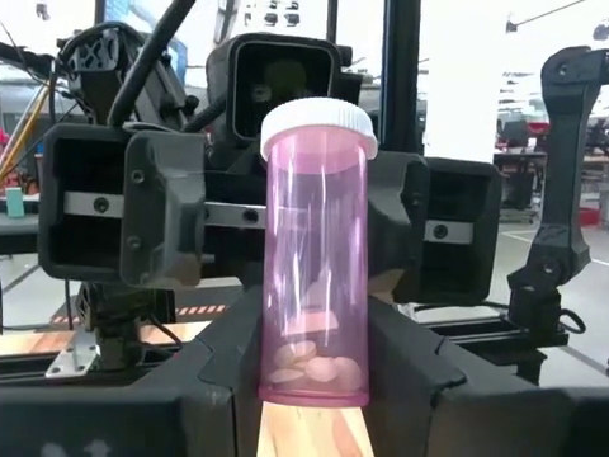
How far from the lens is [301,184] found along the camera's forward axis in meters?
0.09

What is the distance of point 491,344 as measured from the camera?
1.971ft

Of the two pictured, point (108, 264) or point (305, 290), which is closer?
point (305, 290)

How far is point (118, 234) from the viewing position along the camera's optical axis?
0.531 ft

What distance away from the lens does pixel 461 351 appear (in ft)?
0.24

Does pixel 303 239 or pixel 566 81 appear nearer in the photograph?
pixel 303 239

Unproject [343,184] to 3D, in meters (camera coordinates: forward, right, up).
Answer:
(0.092, 0.008, 0.010)

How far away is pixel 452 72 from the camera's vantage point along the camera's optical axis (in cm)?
377.2

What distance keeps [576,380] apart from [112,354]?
2149mm

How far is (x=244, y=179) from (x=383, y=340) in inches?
4.23

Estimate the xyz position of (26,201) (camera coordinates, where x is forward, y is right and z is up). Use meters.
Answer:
(0.862, -0.621, 0.061)

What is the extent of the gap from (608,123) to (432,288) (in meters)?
5.01

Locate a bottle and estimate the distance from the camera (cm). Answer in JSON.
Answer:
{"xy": [317, 254], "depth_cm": 8.7}

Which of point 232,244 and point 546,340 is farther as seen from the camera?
point 546,340

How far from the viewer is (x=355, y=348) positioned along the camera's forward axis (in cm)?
8.4

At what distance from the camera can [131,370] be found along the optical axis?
0.50 m

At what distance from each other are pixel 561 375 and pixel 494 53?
2.91 m

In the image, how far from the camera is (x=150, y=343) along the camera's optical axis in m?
0.54
